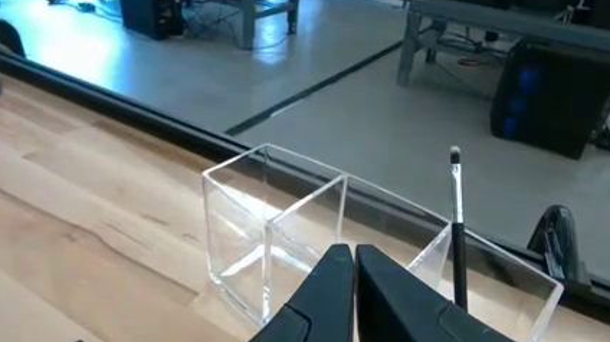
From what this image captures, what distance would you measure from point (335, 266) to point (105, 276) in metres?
0.248

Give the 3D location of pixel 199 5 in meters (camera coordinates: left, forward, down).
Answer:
(0.826, 3.728, -1.301)

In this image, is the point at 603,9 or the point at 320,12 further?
the point at 320,12

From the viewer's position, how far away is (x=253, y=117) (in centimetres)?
241.4

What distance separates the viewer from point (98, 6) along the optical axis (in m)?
3.855

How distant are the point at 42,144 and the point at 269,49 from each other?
10.013 ft

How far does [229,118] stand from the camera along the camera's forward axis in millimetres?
2380

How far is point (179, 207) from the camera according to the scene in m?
0.362

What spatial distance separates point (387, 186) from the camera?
196.4 cm

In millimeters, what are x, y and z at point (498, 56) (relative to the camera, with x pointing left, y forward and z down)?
(-1205, 2891, -710)

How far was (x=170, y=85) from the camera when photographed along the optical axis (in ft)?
8.794

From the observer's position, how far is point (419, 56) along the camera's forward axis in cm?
347.4

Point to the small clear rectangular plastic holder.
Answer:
(289, 227)

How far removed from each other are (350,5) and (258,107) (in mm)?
2679

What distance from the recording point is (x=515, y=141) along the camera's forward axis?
95.13 inches

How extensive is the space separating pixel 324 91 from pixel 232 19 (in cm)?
130.4

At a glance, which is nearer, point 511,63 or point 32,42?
point 511,63

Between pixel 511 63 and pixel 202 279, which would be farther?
pixel 511 63
